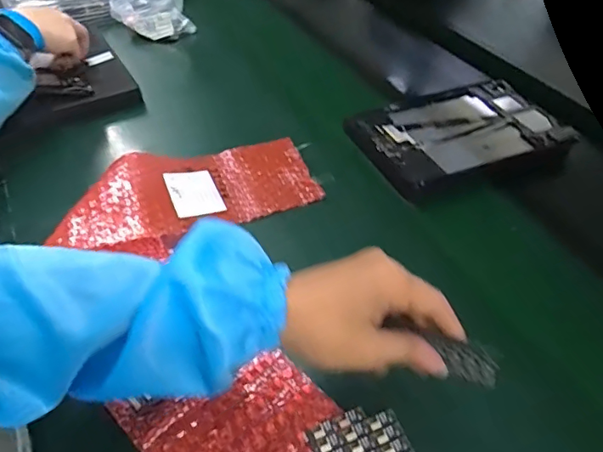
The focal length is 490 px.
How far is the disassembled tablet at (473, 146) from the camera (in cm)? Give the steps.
Endpoints: (344, 121), (578, 140)
Physical size ≈ 28.4 cm
Size in the image = √((578 − 344)² + (140 − 121)²) = 235 px
Distance from the camera = focal length × physical size / size in the image = 490 × 28.4 / 235 = 59.2 cm
